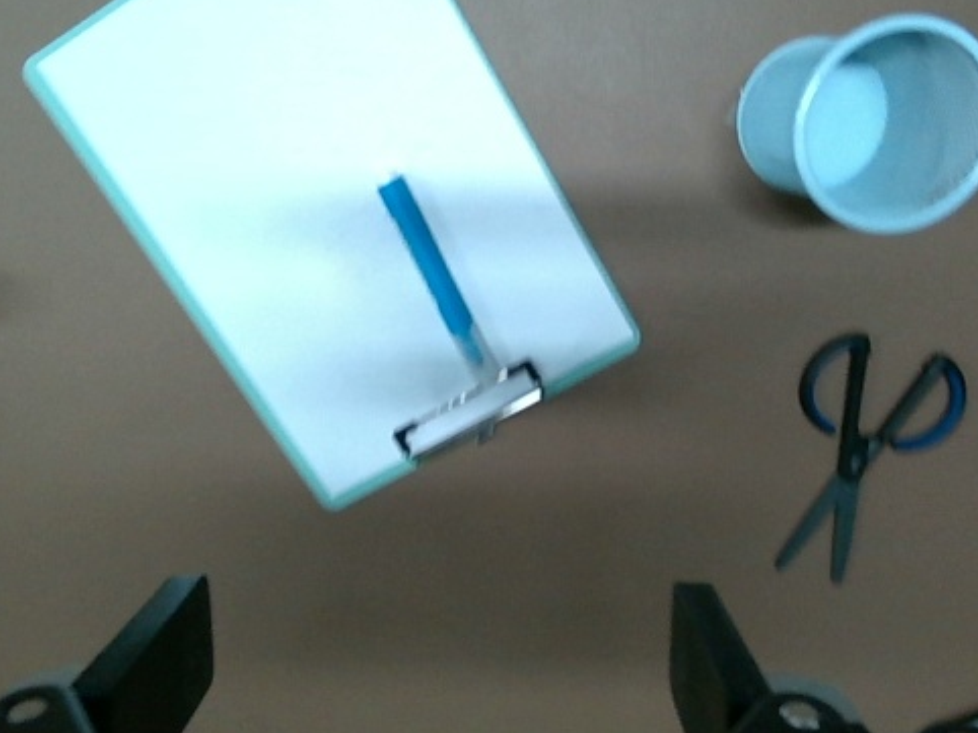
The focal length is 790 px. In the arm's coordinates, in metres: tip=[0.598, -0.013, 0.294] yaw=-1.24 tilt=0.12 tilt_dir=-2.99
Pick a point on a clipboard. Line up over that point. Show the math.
Clipboard: at (299, 63)
Going straight down, the gripper lands at: (486, 301)
Gap right in the image ≈ -0.100 m
Gap up in the image ≈ 0.132 m
Image right, in the arm's axes = (cos(yaw), sin(yaw)) = (cos(-1.24), sin(-1.24)) = (0.325, -0.946)
Image up, in the arm's axes = (-sin(yaw), cos(yaw)) = (0.946, 0.325)
Move = gap right × image right + gap up × image up = -0.100 × (0.325, -0.946) + 0.132 × (0.946, 0.325) = (0.092, 0.138) m
New position = tip + move = (0.598, -0.013) + (0.092, 0.138) = (0.690, 0.125) m
Distance to move = √(0.092² + 0.138²) = 0.166 m
Lined up to begin with (within 0.02 m)? 0.166 ≥ 0.02, so no
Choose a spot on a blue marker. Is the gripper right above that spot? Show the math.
Blue marker: at (398, 200)
Going straight down, the gripper lands at: (486, 301)
Gap right in the image ≈ -0.046 m
Gap up in the image ≈ 0.059 m
Image right, in the arm's axes = (cos(yaw), sin(yaw)) = (cos(-1.24), sin(-1.24)) = (0.325, -0.946)
Image up, in the arm's axes = (-sin(yaw), cos(yaw)) = (0.946, 0.325)
Move = gap right × image right + gap up × image up = -0.046 × (0.325, -0.946) + 0.059 × (0.946, 0.325) = (0.041, 0.063) m
New position = tip + move = (0.598, -0.013) + (0.041, 0.063) = (0.639, 0.050) m
Distance to move = √(0.041² + 0.063²) = 0.075 m
Lined up (within 0.02 m)? 0.075 ≥ 0.02, so no
